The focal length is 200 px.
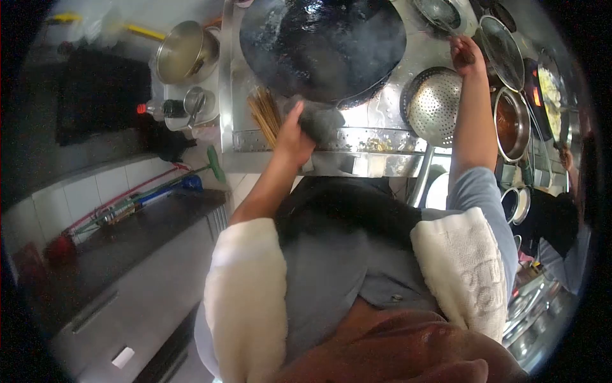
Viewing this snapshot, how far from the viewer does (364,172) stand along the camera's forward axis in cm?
58.9

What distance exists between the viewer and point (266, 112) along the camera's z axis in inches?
22.97

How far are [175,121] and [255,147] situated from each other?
0.468 m

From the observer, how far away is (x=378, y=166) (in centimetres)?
58.1

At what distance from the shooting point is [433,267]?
0.130m

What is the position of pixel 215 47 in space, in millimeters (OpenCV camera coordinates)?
(-335, -546, 608)

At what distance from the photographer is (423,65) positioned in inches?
19.19

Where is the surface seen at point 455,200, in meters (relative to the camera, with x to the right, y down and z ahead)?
(0.251, 0.030, 0.236)

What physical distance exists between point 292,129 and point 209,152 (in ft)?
4.396

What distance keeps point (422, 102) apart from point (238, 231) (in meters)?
0.627

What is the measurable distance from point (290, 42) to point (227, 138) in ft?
1.349

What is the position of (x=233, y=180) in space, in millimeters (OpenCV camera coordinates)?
(-518, -10, 1516)

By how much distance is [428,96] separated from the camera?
1.577 feet

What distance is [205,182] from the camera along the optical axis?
5.144 ft

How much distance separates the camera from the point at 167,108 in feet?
2.078

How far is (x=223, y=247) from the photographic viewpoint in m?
0.197
